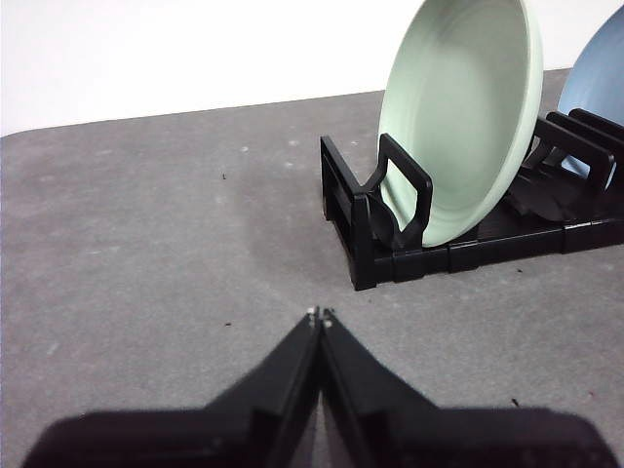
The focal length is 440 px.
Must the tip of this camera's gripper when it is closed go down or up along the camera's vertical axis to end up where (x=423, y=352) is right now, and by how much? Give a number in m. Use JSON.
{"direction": "down", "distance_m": 0.046}

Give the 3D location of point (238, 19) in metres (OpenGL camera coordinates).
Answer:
(-0.124, 0.329, -0.679)

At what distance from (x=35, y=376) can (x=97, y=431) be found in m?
0.27

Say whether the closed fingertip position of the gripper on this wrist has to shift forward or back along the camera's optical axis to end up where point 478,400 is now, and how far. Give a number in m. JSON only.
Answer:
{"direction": "forward", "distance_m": 0.111}

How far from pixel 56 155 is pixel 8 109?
0.543ft

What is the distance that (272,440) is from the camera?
2.63 inches

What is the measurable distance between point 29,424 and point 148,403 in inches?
2.55

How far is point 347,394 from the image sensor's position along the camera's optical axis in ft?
0.27

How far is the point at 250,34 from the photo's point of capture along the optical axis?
695 mm

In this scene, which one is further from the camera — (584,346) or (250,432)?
(584,346)

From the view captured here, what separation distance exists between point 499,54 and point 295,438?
0.29 metres

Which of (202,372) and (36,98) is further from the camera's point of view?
(36,98)

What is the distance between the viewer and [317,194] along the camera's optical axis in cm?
45.8

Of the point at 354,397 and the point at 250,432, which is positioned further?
the point at 354,397

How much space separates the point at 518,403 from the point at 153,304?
24.7 cm

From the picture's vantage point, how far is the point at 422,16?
36.6 centimetres

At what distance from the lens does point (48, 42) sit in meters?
0.63

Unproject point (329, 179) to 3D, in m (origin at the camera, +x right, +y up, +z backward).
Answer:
(0.009, 0.049, -0.395)

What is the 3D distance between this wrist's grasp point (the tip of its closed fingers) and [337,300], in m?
0.19

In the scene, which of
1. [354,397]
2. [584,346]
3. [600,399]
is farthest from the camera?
[584,346]

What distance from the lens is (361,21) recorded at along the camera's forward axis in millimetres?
723

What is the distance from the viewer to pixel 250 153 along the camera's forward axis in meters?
0.56

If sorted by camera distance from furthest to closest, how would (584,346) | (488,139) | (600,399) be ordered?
(488,139) → (584,346) → (600,399)

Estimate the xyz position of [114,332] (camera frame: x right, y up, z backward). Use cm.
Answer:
(-13.9, -6.7, -30.2)

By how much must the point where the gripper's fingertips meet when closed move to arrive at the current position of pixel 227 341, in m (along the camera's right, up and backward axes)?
(-0.060, -0.043, -0.157)

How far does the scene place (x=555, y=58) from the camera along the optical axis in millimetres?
825

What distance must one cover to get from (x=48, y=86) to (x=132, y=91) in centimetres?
11.6
